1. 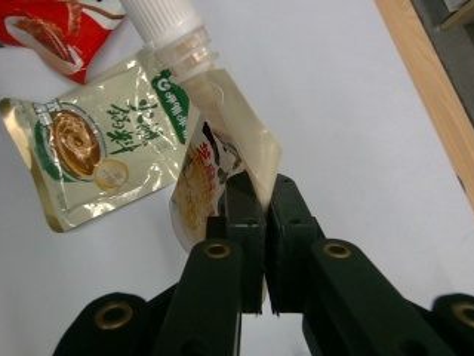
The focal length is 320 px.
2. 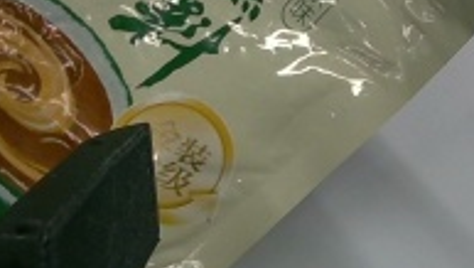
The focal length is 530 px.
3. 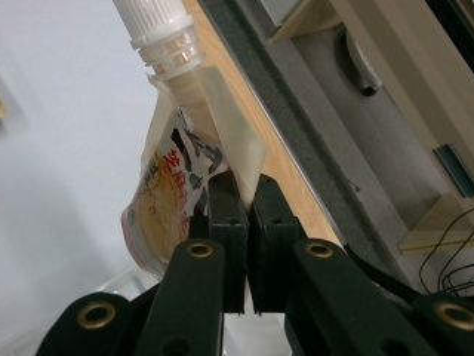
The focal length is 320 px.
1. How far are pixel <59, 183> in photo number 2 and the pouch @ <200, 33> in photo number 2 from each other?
~7.0 centimeters
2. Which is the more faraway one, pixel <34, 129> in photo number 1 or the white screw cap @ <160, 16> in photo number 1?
Pixel <34, 129> in photo number 1, I'd say.
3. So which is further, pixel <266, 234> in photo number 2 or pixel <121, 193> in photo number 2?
Pixel <266, 234> in photo number 2 sits farther back.
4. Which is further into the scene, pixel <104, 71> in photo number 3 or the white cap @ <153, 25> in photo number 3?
Pixel <104, 71> in photo number 3 lies farther out.
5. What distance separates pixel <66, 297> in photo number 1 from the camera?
It's 25.2 centimeters away.
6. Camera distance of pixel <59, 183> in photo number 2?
It's roughly 7.5 centimeters from the lens.
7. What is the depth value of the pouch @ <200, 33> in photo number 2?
13.6 centimeters.
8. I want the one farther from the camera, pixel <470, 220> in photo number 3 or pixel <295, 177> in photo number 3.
I'd go with pixel <470, 220> in photo number 3.
